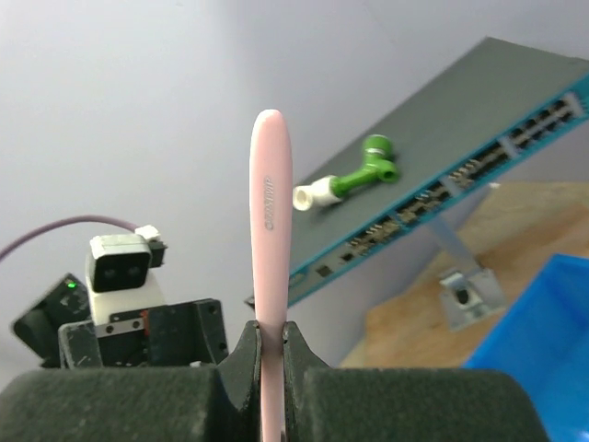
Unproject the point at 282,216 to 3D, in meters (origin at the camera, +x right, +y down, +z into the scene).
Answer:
(-0.004, -0.001, 0.124)

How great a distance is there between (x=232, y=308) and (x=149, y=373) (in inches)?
29.91

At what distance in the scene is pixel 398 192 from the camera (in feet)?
1.518

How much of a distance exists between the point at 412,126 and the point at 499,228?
35.1cm

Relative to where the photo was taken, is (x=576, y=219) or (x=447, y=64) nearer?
(x=576, y=219)

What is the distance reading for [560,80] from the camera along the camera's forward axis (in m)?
0.395

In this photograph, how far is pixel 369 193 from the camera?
0.512 metres

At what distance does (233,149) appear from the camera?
0.744 m

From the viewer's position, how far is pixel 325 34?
776 millimetres

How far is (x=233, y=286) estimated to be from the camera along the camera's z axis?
76.8 centimetres

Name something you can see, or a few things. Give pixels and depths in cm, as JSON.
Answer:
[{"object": "handle", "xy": [270, 221], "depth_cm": 12.3}]

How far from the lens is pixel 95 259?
0.946 feet

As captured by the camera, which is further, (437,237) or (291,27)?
(291,27)

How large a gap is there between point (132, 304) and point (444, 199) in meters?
0.334

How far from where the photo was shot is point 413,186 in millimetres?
448

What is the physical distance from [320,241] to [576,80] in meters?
0.309

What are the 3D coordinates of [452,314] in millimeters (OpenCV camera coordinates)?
(268, 159, 685)

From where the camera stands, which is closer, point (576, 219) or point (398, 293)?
point (576, 219)
